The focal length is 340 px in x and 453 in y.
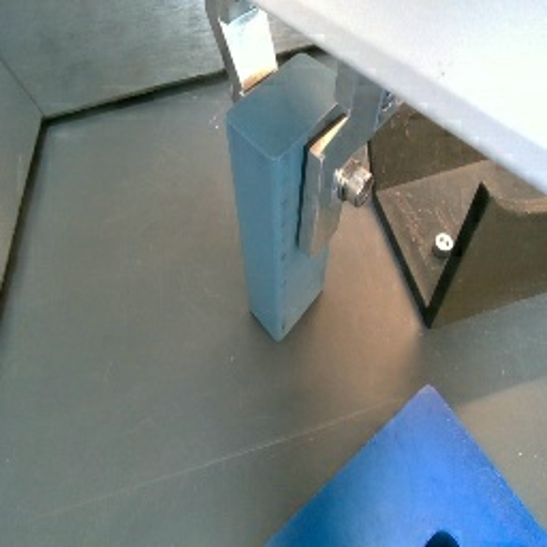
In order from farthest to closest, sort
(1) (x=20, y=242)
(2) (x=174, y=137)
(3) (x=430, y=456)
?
(2) (x=174, y=137) > (1) (x=20, y=242) > (3) (x=430, y=456)

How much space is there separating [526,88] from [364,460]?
8.8 cm

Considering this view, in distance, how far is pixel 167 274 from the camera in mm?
216

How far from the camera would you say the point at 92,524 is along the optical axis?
154 mm

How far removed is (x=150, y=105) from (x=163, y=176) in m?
0.079

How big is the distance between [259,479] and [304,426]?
1.13 inches

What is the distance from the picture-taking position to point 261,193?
0.416 ft

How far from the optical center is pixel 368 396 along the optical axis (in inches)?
6.68

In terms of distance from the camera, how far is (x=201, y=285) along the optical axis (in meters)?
0.210

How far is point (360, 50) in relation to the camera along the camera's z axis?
0.073m

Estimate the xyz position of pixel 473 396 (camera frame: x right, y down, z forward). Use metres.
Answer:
(0.103, 0.045, 0.165)

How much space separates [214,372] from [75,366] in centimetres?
8.2

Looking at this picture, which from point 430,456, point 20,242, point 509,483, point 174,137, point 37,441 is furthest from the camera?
point 174,137

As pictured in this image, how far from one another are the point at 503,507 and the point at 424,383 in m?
0.071

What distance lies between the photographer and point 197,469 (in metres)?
0.162

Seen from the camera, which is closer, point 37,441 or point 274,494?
point 274,494

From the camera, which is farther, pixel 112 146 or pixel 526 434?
pixel 112 146

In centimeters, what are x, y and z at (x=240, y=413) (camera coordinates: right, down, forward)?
(-1.4, 5.3, 17.2)

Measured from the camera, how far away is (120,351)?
0.637 ft

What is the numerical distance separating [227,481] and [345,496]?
0.233 feet

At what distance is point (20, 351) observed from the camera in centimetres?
20.0

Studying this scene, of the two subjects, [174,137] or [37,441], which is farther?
[174,137]

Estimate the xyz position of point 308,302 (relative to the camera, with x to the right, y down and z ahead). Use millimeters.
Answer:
(24, 11, 192)
